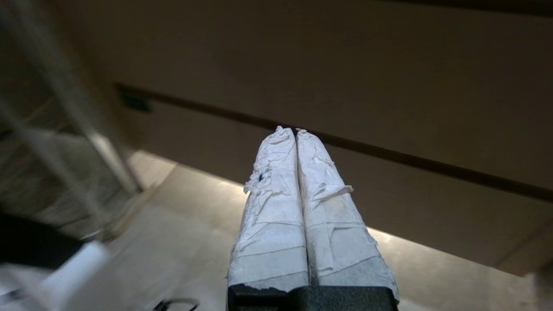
Checking: how far is the drawer at (x=384, y=192) from my camera right now?
around 65.5 cm
What is the direct line distance between the drawer at (x=384, y=192) and pixel (x=248, y=101)?
around 34.2 cm
Could you figure out which of pixel (x=248, y=101) and pixel (x=179, y=153) is farther away?
pixel (x=179, y=153)
how far is pixel (x=179, y=153) from pixel (x=211, y=181) in real life
around 26.8 cm
which is deeper pixel (x=373, y=96) or pixel (x=537, y=280)
pixel (x=537, y=280)
Which would the camera see as farther away: pixel (x=211, y=181) or pixel (x=410, y=203)?
pixel (x=211, y=181)
What distance is pixel (x=136, y=227) from the camera at?
around 100.6 cm
